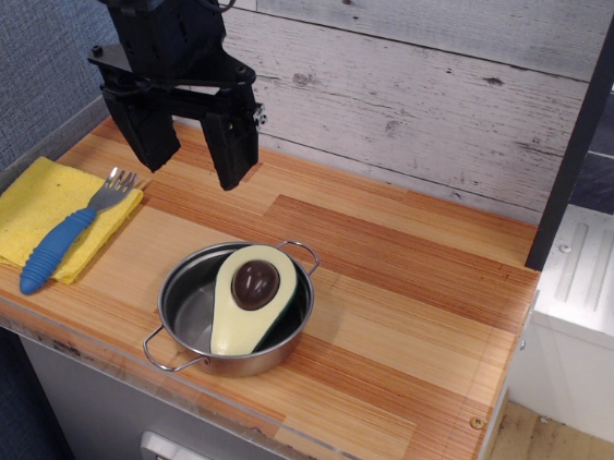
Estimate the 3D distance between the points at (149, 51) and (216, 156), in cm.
5.9
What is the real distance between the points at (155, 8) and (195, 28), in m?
0.030
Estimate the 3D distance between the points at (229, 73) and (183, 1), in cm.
3.9
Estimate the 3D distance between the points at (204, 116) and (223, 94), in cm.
1.4
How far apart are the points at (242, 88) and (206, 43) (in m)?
0.039
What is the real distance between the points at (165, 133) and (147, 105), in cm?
3.1
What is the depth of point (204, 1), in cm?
31.6
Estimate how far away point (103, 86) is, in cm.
35.9
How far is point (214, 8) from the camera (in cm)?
32.3
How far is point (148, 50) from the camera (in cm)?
30.8
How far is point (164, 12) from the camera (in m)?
0.296
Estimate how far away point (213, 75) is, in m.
0.308
